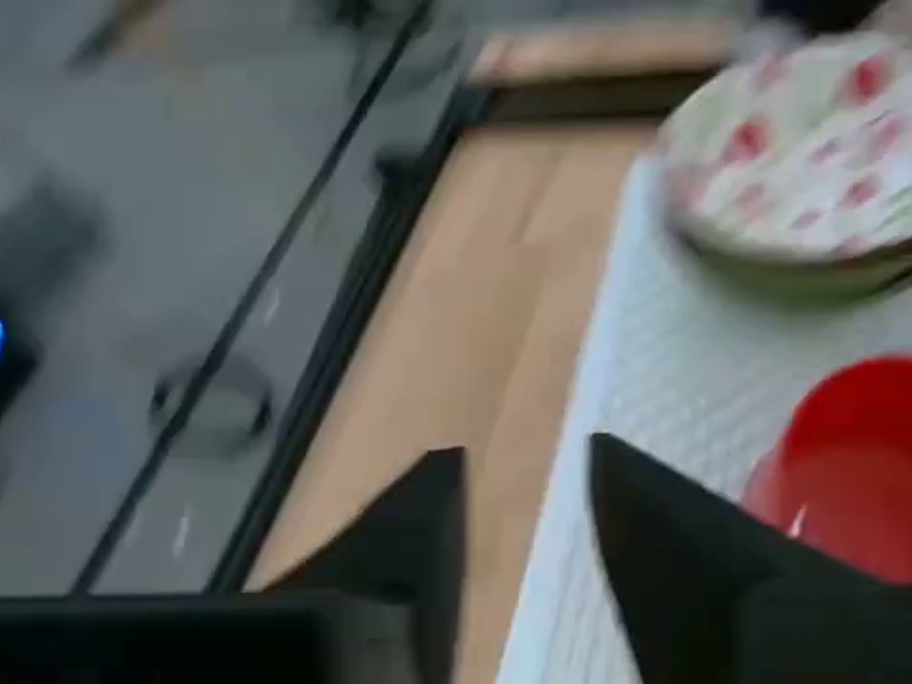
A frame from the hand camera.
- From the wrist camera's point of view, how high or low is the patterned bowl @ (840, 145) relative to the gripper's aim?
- up 4.8 cm
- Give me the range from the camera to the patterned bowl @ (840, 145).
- approx. 27.2 cm
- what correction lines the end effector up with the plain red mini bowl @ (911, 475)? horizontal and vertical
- right 16.5 cm, down 7.3 cm
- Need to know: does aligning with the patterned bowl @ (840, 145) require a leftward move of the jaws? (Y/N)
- N
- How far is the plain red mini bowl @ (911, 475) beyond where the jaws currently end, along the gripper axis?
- approx. 11.1 cm
